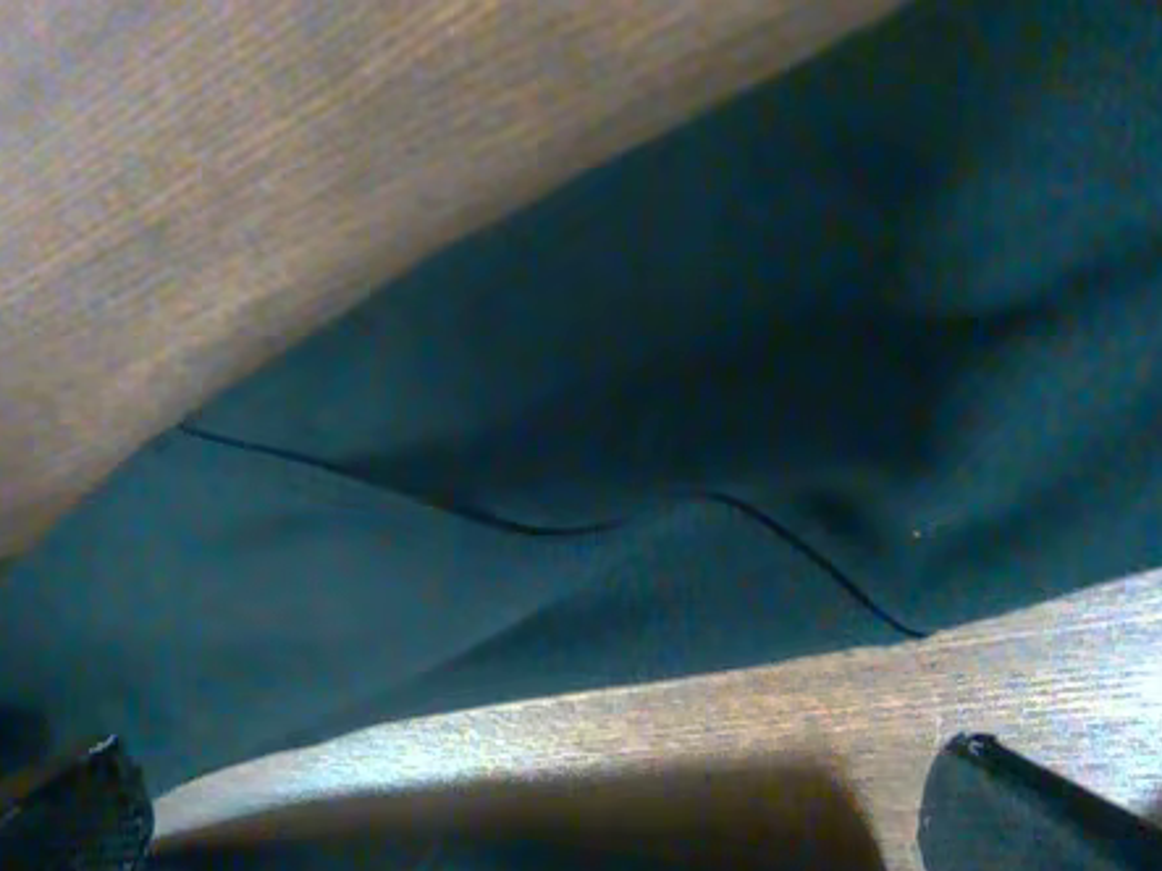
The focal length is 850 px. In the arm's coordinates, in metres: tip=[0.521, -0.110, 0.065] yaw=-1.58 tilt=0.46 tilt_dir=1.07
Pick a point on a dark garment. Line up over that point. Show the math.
Dark garment: at (908, 358)
Spot straight below the gripper: (679, 588)
Error right in the image ≈ 0.035 m
Error up in the image ≈ 0.043 m
Image right, in the arm's axes = (cos(yaw), sin(yaw)) = (cos(-1.58), sin(-1.58)) = (-0.009, -1.000)
Image up, in the arm's axes = (-sin(yaw), cos(yaw)) = (1.000, -0.009)
Move = error right × image right + error up × image up = 0.035 × (-0.009, -1.000) + 0.043 × (1.000, -0.009) = (0.043, -0.035) m
New position = tip + move = (0.521, -0.110) + (0.043, -0.035) = (0.564, -0.145) m
Length of the move = √(0.043² + (-0.035)²) = 0.055 m
Lined up before the move (within 0.02 m)? 0.055 ≥ 0.02, so no
